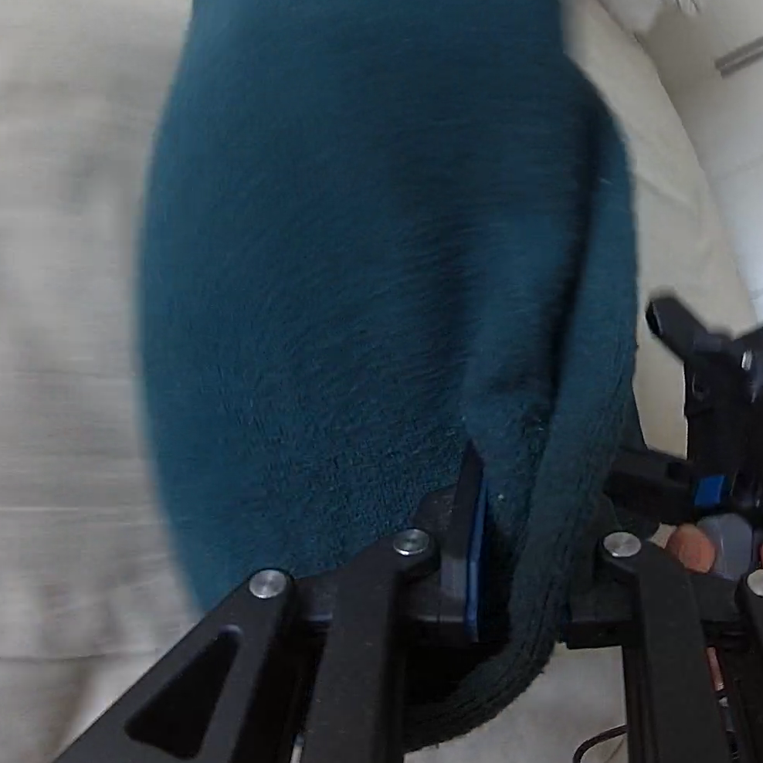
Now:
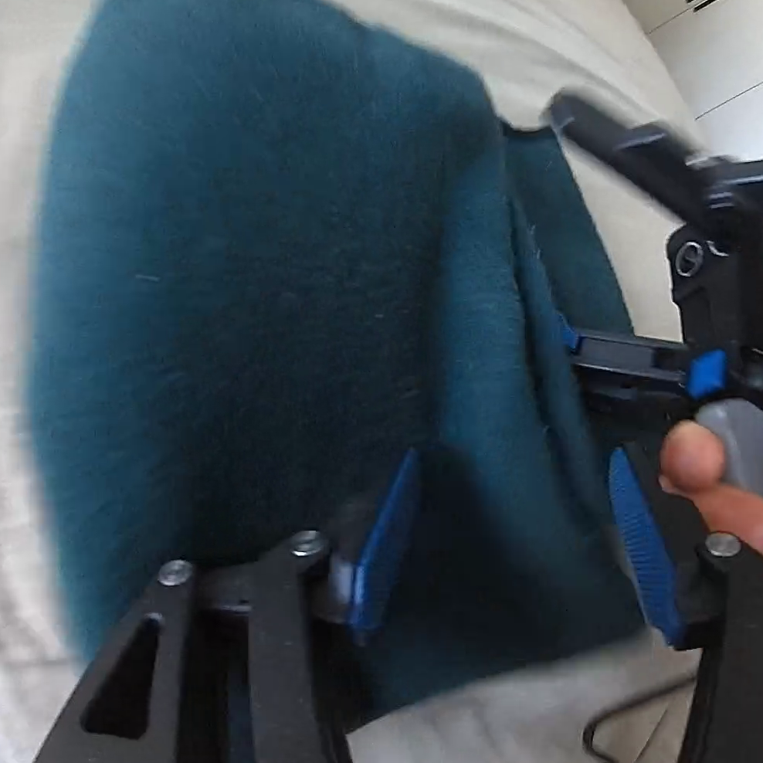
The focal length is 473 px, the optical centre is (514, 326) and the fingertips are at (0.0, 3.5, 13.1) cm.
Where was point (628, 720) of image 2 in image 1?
[601, 747]
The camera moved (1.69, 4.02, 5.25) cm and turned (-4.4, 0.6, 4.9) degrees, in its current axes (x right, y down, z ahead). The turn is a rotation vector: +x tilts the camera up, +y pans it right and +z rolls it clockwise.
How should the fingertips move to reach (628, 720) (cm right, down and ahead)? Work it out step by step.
Same point in image 1: (601, 747)
Lens distortion: too large to triangulate
Estimated depth ≈ 19.1 cm
Right of the camera ≈ 6.4 cm
Down from the camera ≈ 22.3 cm
Offset = (right, down, depth) - fingertips = (6.4, 22.3, 19.1) - (0.0, 3.5, 13.1) = (6.4, 18.8, 6.0) cm
Between the fingers? no
